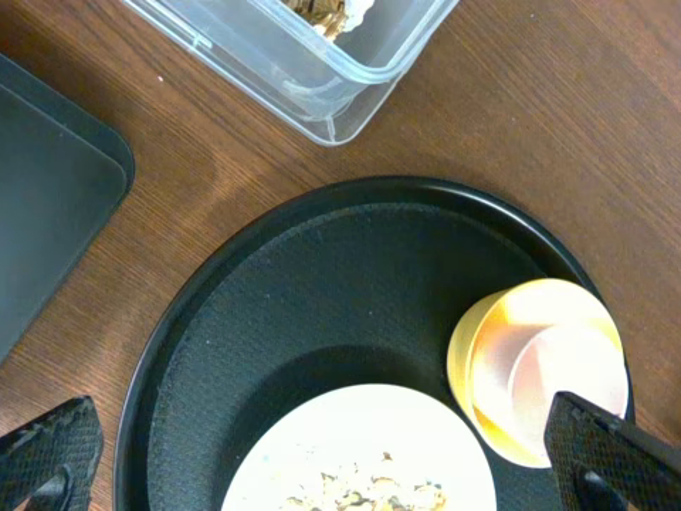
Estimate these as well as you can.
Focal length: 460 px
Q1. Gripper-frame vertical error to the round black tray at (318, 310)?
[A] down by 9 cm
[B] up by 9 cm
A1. [A] down by 9 cm

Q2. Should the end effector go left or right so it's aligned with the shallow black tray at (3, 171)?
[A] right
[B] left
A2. [B] left

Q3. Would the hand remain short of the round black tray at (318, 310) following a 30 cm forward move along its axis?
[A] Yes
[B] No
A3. [B] No

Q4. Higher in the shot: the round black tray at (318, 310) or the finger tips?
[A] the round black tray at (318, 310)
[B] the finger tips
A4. [A] the round black tray at (318, 310)

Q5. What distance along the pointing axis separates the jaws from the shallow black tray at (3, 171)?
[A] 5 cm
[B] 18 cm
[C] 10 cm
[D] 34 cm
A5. [B] 18 cm

